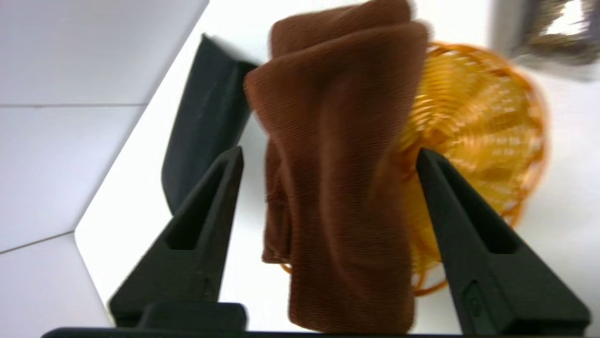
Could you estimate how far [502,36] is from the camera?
0.17 metres

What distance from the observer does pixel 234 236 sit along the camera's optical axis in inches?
13.16

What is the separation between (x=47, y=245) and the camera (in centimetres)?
56.8

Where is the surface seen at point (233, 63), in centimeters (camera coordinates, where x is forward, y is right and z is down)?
(23.5, -5.4, -8.3)

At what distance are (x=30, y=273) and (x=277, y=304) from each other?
1.662 feet

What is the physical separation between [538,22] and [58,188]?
1.825 ft

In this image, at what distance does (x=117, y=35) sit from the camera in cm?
26.8

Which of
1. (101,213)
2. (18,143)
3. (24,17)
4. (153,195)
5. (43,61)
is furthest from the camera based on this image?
(101,213)

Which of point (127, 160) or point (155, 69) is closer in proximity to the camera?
point (155, 69)

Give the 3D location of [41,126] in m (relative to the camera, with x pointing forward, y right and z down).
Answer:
(0.313, -0.271, -0.046)

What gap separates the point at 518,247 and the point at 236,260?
303mm

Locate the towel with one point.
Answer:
(337,165)

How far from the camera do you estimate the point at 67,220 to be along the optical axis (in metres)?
0.55

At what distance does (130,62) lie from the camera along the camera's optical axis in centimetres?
30.4

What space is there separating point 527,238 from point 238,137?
23.3 cm

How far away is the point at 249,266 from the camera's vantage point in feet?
1.08

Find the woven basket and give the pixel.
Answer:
(478,122)

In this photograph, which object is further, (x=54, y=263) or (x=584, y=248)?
(x=54, y=263)

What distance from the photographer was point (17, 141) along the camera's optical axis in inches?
12.33
